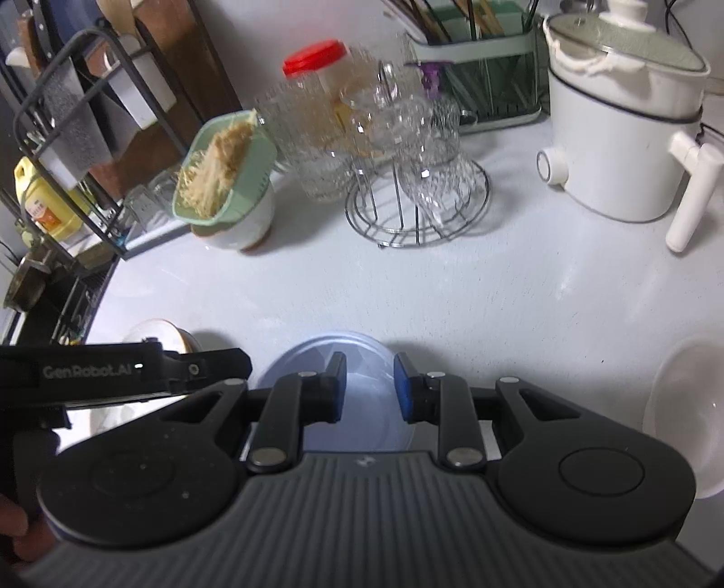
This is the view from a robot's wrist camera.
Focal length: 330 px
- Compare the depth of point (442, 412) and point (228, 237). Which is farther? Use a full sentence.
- When point (442, 412) and point (228, 237) are compared by camera distance, the farther is point (228, 237).
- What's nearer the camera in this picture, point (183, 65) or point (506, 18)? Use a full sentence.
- From the camera's viewpoint, the closer of point (183, 65) and point (506, 18) is point (506, 18).
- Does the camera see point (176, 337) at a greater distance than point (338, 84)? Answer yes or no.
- no
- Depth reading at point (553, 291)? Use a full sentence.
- The estimated depth of point (553, 291) from the camera is 26.2cm.
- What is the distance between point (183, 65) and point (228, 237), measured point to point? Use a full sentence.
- A straight line from point (183, 65) to point (228, 237) would be 29.1cm long.
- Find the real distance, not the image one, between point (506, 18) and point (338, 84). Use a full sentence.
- Point (338, 84) lies at a distance from point (506, 18) of about 23.5cm.
